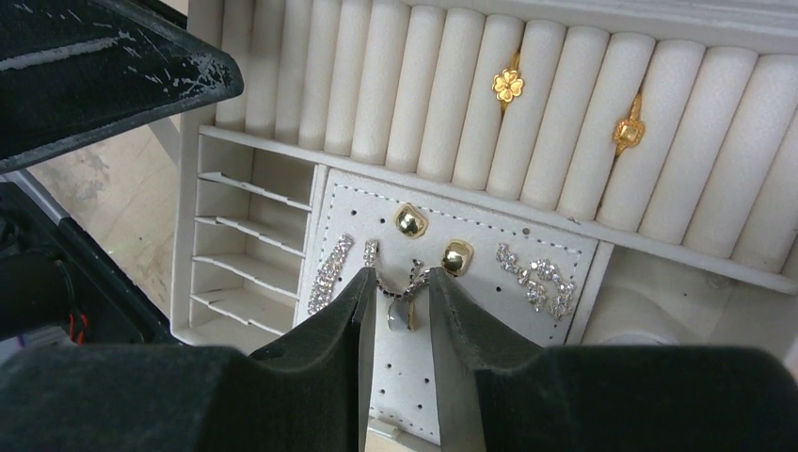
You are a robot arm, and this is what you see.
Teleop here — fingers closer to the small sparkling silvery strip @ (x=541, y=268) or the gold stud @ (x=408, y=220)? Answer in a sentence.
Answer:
The answer is the gold stud.
